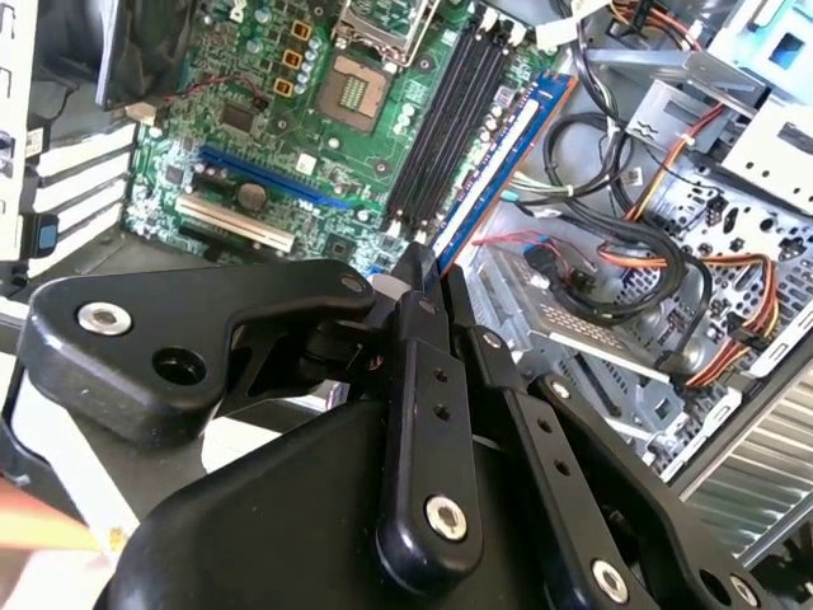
The distance between the camera and the motherboard comes out to 14 in.
